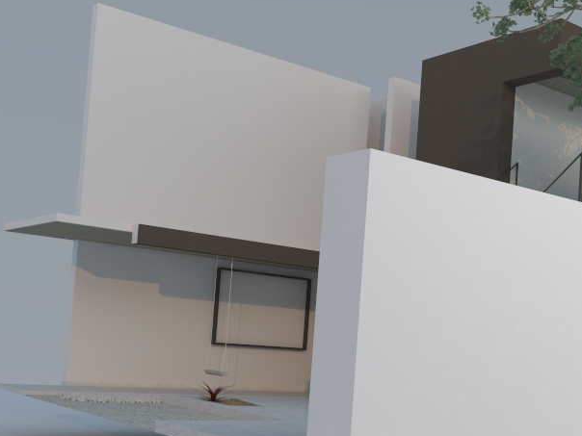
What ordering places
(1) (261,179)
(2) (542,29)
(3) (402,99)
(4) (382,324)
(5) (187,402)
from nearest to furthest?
1. (4) (382,324)
2. (5) (187,402)
3. (2) (542,29)
4. (1) (261,179)
5. (3) (402,99)

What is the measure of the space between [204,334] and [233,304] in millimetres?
742

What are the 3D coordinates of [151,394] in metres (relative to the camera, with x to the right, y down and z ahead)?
(-2.00, 2.53, 12.01)

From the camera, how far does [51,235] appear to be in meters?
12.4

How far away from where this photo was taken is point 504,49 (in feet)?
43.9

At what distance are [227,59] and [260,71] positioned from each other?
2.23 ft

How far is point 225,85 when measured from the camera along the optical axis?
47.6ft

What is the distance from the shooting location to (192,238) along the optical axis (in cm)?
1164

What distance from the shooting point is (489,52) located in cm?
1361

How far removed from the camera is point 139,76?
533 inches

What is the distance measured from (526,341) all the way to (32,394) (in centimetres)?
682

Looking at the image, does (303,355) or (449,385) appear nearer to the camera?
(449,385)

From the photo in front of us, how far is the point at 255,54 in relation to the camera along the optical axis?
14.9 m

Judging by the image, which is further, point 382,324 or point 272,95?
point 272,95

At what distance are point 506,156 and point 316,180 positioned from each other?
3655 millimetres

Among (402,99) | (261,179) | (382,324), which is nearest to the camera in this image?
(382,324)

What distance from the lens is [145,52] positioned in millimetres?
13639

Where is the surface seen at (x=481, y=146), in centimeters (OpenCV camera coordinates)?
(295, -109, 1343)

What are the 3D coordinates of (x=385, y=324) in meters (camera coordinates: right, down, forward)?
(0.68, 0.76, 6.04)

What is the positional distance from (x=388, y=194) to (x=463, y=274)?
3.18ft

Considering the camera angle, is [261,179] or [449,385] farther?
[261,179]

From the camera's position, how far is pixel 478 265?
21.8ft

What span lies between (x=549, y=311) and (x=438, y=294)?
4.41ft
